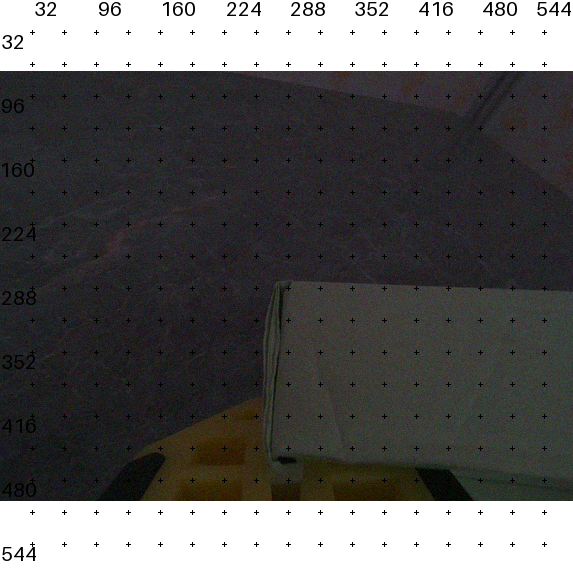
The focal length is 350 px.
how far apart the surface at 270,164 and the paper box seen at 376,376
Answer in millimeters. Close to 274 mm.
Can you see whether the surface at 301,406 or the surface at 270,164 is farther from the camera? The surface at 270,164 sits farther back.
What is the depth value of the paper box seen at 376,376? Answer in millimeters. Close to 62 mm.
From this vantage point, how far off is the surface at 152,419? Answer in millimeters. Its depth is about 141 mm.
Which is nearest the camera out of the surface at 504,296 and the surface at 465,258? The surface at 504,296 is closest.
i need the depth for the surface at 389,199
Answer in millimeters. Looks like 336 mm.
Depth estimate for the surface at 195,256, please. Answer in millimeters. The surface at 195,256 sits about 206 mm away.
